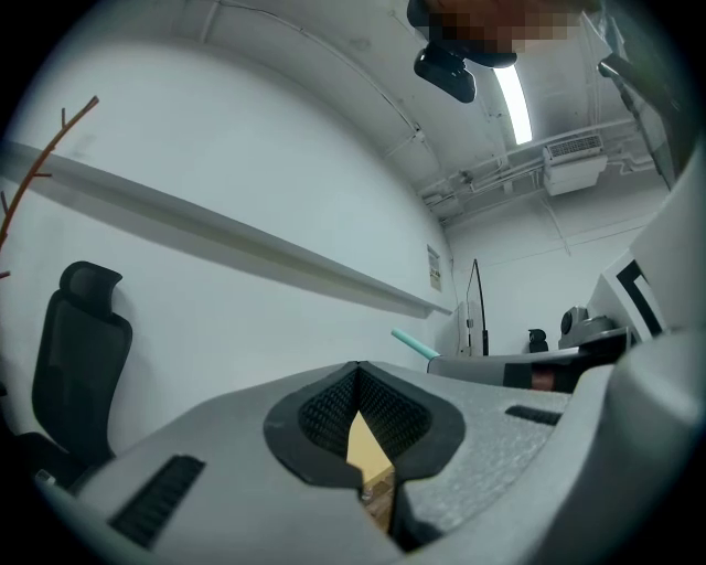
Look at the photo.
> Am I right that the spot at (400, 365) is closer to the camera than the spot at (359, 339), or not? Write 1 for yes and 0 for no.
0
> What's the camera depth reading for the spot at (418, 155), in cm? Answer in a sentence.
The depth is 173 centimeters.
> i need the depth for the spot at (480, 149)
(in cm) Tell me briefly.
152 centimeters.
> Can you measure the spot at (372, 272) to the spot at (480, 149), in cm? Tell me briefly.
Just about 230 centimeters.
